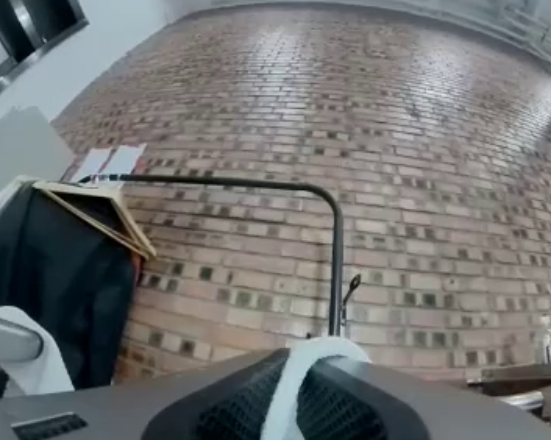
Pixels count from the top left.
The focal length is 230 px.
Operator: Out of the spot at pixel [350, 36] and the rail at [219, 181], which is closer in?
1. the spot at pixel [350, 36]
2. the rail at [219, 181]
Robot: 2
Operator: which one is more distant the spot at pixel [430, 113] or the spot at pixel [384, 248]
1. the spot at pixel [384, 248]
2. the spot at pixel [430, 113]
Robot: 2
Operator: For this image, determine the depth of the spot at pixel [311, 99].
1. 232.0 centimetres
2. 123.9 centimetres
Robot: 2
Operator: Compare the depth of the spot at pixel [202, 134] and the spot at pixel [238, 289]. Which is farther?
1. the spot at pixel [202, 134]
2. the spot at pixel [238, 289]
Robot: 1
